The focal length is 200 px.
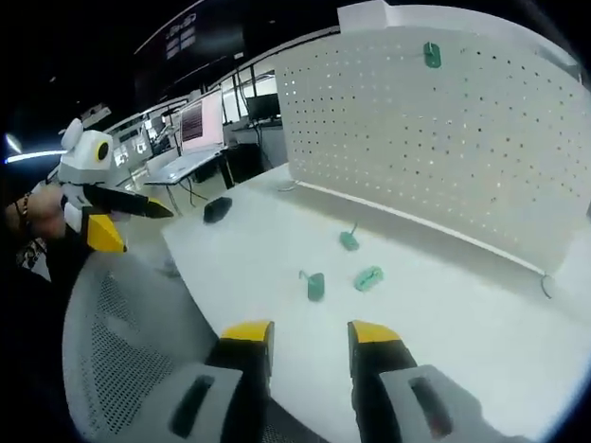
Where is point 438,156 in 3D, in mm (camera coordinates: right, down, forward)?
(232, -110, 255)

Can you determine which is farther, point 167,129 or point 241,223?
point 167,129

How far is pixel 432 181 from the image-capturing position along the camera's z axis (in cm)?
28.5

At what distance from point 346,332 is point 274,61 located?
22.49 inches

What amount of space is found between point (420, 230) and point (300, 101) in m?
0.379

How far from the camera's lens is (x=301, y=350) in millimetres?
192

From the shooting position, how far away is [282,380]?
0.163m

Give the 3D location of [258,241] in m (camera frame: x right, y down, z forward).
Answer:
(-0.071, 0.038, 0.373)

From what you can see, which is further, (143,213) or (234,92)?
(234,92)

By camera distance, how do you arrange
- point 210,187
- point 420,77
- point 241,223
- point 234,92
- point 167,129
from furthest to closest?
point 234,92 > point 167,129 > point 210,187 > point 241,223 > point 420,77

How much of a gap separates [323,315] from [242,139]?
115.69 inches

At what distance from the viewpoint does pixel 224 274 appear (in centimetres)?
31.0

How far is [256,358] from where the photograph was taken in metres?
0.067

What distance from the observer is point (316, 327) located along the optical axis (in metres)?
0.214

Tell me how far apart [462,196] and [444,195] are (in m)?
0.035

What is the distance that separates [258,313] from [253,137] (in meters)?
2.730

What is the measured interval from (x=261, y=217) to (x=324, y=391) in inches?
14.31

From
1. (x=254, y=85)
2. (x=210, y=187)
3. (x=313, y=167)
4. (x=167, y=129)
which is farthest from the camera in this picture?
(x=254, y=85)

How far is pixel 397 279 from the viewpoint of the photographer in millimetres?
249

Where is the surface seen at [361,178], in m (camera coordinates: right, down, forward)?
(0.137, -0.091, 0.399)

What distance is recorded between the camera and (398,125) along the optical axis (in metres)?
0.282

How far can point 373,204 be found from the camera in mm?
410

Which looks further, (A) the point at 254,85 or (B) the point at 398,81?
(A) the point at 254,85
